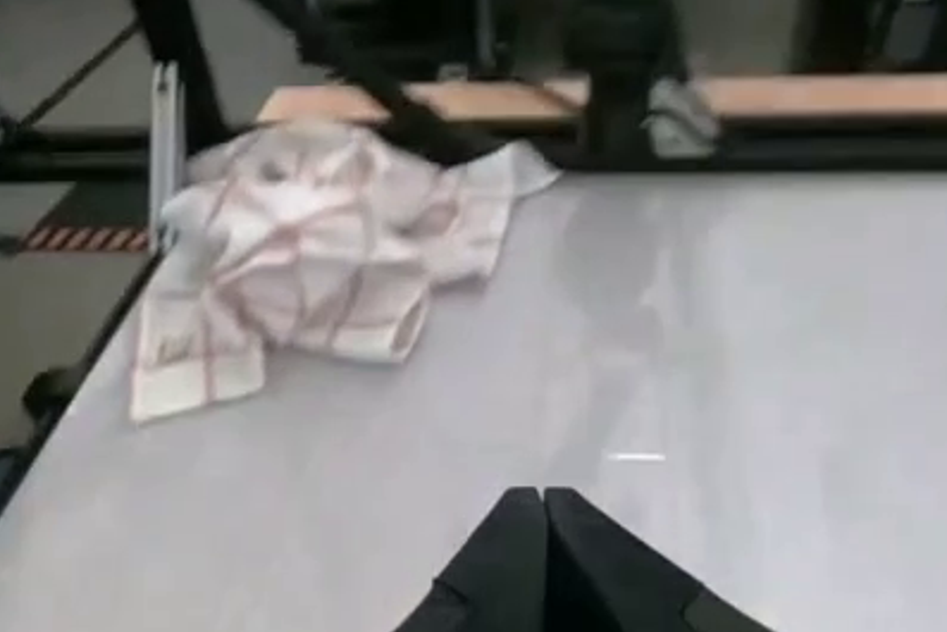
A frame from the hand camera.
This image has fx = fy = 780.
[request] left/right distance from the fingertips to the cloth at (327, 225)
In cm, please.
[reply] Left: 9.7 cm
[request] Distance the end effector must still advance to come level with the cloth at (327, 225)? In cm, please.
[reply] 38.4 cm
